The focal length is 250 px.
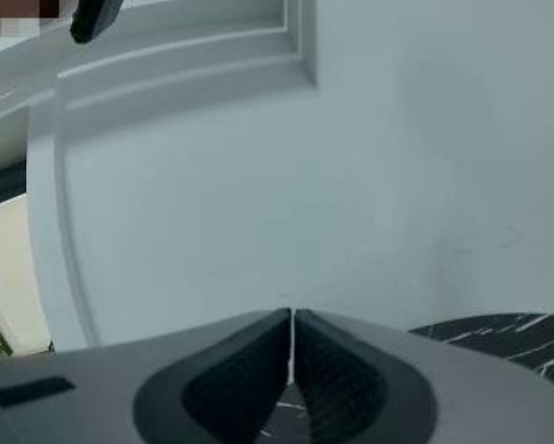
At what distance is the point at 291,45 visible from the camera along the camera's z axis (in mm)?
895

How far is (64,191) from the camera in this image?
0.626 m

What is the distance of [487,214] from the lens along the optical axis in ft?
1.411

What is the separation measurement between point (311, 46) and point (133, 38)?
0.715 meters

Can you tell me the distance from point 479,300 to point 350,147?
2.008 feet

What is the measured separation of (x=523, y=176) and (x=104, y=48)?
53.22 inches

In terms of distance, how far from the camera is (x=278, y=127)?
2.651 ft

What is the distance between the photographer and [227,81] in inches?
31.64

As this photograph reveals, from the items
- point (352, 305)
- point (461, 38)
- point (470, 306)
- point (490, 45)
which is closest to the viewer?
point (490, 45)

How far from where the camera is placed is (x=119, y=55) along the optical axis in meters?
0.740

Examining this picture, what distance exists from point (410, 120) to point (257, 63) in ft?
2.086

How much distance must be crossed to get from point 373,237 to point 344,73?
0.555m

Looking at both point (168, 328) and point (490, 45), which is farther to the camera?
point (168, 328)

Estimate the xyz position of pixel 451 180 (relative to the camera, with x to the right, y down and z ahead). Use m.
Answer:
(0.403, -0.088, 0.490)

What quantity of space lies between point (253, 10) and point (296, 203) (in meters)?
0.849

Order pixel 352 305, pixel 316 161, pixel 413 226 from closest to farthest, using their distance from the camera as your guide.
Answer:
1. pixel 413 226
2. pixel 352 305
3. pixel 316 161

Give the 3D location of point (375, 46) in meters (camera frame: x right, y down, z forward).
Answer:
(0.259, -0.461, 0.527)

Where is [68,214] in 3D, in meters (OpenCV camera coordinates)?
(-0.609, -0.003, 0.618)

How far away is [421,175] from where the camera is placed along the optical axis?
0.570 metres

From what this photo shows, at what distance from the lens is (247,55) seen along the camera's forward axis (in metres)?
0.844

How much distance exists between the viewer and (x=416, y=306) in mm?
724

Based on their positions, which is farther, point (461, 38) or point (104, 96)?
point (104, 96)
